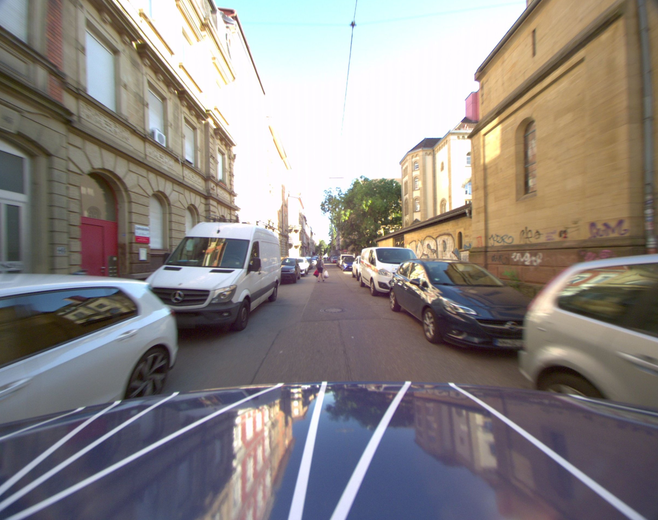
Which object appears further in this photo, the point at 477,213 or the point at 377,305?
the point at 477,213

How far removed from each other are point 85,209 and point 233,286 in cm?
616

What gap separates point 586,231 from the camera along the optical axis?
6.08 meters

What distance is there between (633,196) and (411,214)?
27.4 meters

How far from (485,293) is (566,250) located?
162 inches

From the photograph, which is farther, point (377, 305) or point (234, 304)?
point (377, 305)

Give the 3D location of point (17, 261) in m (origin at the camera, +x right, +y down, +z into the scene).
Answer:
(-6.13, 0.04, 4.75)

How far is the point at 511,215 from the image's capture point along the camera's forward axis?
8.45 metres

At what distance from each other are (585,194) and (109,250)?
41.1ft

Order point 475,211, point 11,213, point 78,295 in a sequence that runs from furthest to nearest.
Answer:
point 475,211, point 11,213, point 78,295

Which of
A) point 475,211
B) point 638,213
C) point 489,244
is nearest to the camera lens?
point 638,213

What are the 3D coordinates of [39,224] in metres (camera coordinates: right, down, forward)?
(-6.01, -0.73, 5.02)

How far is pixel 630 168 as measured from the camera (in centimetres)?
512

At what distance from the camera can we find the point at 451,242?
42.8 ft

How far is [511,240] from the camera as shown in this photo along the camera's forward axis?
849 cm

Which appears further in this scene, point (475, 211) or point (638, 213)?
point (475, 211)

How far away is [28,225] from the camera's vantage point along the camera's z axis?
494 cm

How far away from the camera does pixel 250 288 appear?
19.5 ft

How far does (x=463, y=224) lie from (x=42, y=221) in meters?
14.2

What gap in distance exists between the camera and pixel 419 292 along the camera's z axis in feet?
16.0

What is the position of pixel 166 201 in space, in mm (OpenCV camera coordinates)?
(-5980, -2140, 8965)

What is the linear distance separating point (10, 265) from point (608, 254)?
40.3 ft

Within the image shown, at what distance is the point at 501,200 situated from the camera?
8.91 metres
